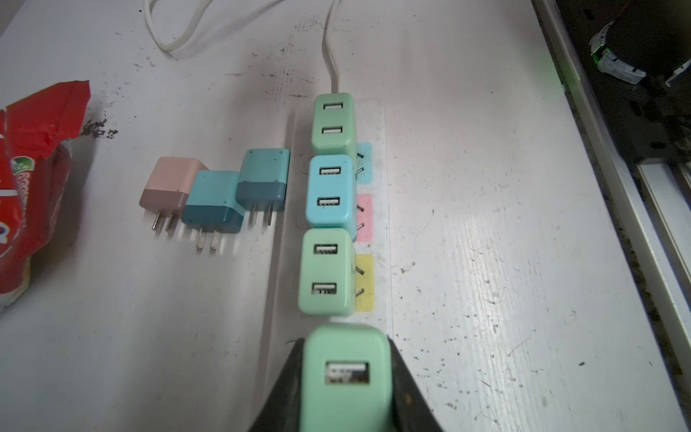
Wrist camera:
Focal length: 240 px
lens-to-spot at pixel (349,25) distance = 286 millimeters
lens-to-spot at pixel (362,413) distance = 65 millimeters
the spot at pixel (255,166) camera depth = 201 millimeters
larger camera distance the spot at pixel (424,259) or the spot at pixel (338,264) = The spot at pixel (424,259)
depth to the spot at pixel (276,216) = 214 millimeters
